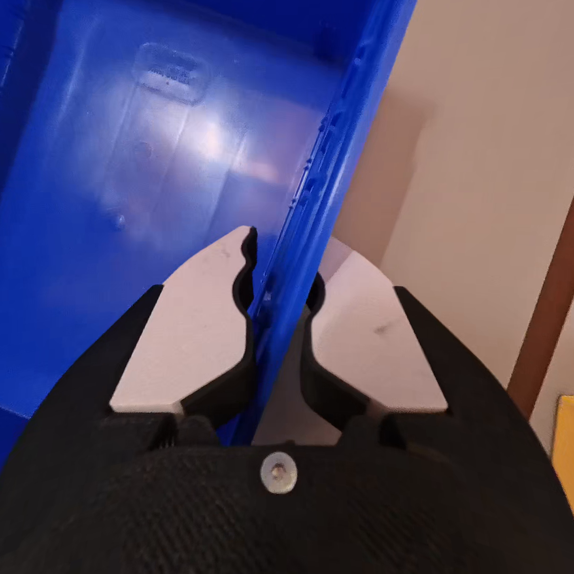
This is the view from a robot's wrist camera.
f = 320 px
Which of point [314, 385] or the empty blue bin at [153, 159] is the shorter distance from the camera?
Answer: point [314, 385]
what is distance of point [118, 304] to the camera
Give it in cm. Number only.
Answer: 19
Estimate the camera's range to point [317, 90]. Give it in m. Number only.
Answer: 0.17
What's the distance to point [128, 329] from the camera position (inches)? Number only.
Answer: 3
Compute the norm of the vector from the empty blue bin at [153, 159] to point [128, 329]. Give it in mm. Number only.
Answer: 133
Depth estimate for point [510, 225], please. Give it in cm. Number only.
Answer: 18
